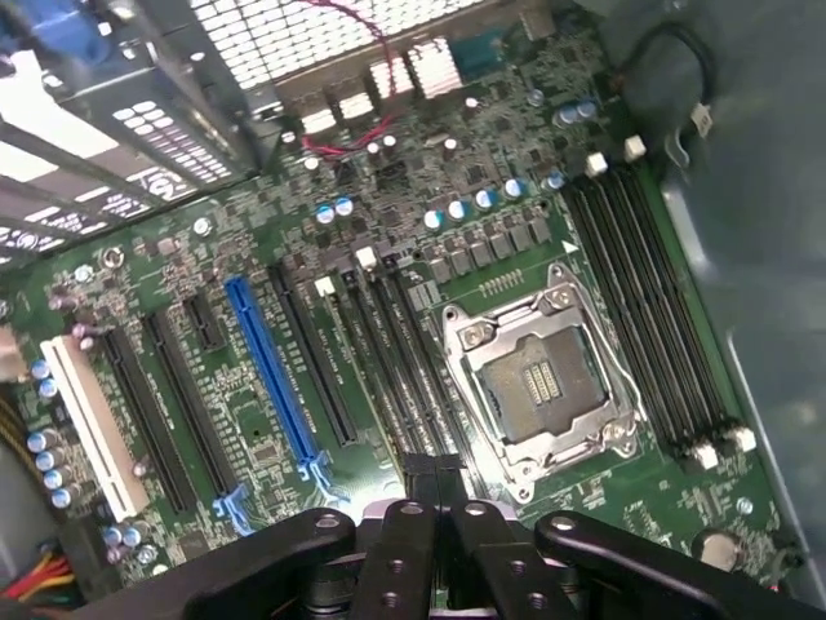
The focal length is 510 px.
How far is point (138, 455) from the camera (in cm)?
23.9
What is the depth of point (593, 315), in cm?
24.9
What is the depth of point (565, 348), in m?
0.248
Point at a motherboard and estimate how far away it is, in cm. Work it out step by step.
Location: (466, 287)
Edges: (66, 517), (691, 279)
Apparent span = √((691 - 66)² + (517 - 279)²) = 669 px
Physical span ≈ 32.3 cm
Depth = focal length × physical span / apparent span = 510 × 32.3 / 669 = 24.6 cm
